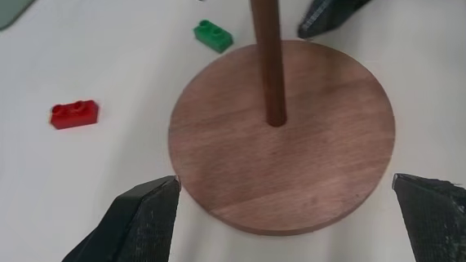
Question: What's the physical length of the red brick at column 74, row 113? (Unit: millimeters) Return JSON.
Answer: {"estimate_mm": 35}

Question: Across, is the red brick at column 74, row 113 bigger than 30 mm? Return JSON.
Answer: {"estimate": false}

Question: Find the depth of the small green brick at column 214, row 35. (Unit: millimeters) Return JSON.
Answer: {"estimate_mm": 250}

